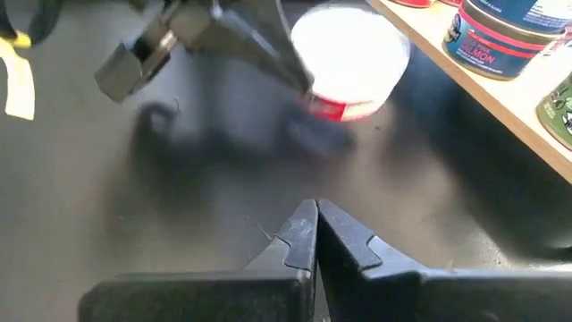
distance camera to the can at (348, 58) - 0.210 metres
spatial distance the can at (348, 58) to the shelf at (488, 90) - 0.128 metres
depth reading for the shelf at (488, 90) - 0.240 metres
